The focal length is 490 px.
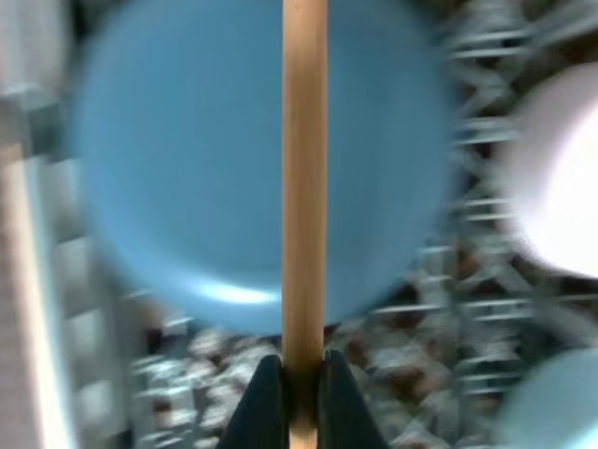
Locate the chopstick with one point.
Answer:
(303,145)

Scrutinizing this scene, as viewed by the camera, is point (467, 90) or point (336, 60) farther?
point (467, 90)

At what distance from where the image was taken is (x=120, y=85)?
0.205 metres

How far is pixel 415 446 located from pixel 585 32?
0.281m

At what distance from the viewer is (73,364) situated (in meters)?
0.247

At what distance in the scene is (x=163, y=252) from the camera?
21.2cm

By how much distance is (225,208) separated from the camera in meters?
0.210

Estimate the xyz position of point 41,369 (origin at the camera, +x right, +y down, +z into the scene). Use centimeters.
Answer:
(-12.3, 6.9, 22.9)

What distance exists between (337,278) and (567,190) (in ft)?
0.373

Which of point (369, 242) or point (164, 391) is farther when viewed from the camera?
point (164, 391)

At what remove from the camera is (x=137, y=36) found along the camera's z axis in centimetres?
20.5

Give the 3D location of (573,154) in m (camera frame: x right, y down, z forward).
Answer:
(0.124, -0.032, 0.220)

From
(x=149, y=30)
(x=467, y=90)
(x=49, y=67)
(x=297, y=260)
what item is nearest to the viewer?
(x=297, y=260)

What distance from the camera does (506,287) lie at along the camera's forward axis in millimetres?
311

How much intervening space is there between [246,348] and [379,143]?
0.567ft

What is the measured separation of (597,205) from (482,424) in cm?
17.5

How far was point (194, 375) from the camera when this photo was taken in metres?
0.321

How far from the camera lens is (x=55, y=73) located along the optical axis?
235 millimetres
